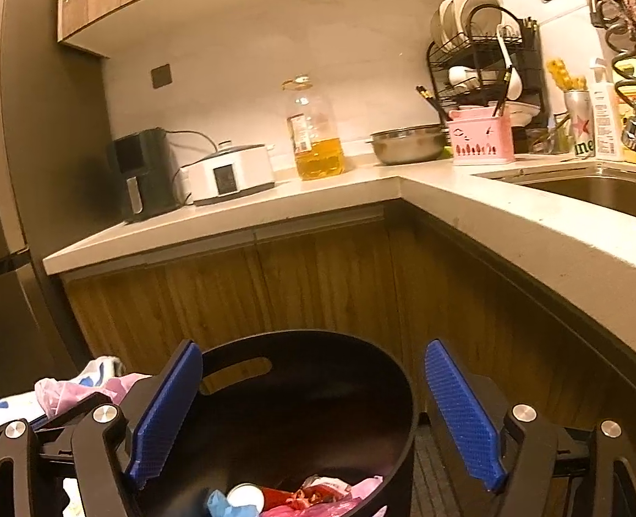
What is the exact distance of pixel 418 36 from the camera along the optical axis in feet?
3.58

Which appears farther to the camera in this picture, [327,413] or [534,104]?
[534,104]

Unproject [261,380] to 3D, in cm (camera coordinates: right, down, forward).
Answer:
(-5.8, 12.4, 32.8)

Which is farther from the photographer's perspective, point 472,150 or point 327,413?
point 472,150

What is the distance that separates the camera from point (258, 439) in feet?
1.09

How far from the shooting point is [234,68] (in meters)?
1.13

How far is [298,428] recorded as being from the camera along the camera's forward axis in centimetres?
33.7

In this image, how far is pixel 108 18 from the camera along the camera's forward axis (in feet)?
2.47

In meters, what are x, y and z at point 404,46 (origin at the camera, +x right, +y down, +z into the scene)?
(0.340, -0.823, 1.107)

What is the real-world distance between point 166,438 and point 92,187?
1.26 m

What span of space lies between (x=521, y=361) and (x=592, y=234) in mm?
199

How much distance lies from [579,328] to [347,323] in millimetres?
628

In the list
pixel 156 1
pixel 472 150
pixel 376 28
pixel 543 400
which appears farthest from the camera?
pixel 376 28

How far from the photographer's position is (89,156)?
1.01 m

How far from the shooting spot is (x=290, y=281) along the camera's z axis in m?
0.78

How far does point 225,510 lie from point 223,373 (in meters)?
0.15

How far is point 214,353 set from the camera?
31.1 cm

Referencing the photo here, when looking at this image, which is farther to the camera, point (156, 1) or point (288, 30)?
point (288, 30)

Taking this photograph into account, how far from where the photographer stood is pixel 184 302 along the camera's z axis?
79.6 centimetres

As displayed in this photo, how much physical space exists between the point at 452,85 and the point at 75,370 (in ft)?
4.99

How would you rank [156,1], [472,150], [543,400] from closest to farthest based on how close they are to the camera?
[543,400] < [472,150] < [156,1]

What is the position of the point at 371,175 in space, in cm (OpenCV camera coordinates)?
(12.9, -20.0, 80.1)

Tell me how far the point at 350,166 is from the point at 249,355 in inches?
38.07
